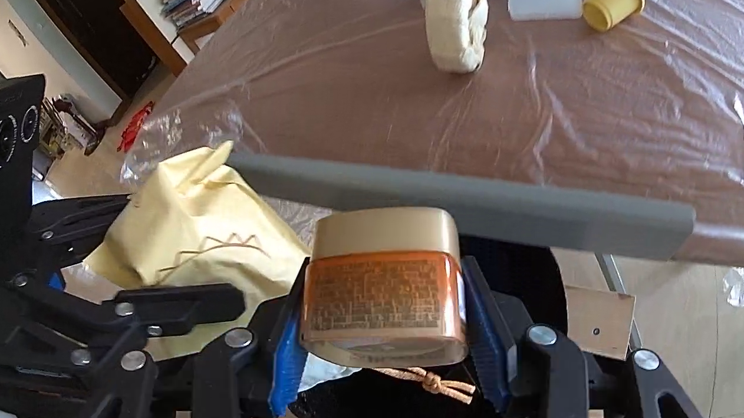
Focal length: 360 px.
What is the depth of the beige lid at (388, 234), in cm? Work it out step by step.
True span ~ 4.1 cm
Opposite edges: (315, 232), (457, 236)
Apparent span = sqrt((457 - 315)**2 + (236 - 232)**2) = 142 px
Distance = focal length * true span / apparent span = 360 * 4.1 / 142 = 10.4 cm
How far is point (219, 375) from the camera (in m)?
0.064
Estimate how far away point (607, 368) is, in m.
0.068
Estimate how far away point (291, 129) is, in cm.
23.9
